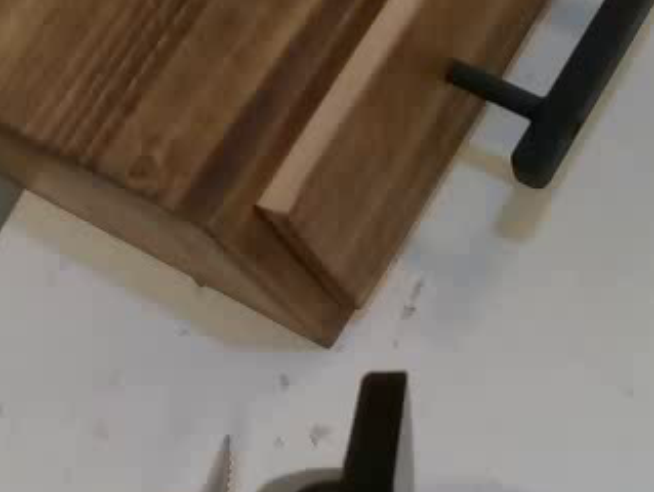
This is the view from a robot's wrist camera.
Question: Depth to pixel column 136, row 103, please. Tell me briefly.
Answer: Maybe 42.7 centimeters.

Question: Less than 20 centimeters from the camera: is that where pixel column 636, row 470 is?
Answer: No.

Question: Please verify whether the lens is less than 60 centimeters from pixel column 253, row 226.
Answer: Yes.

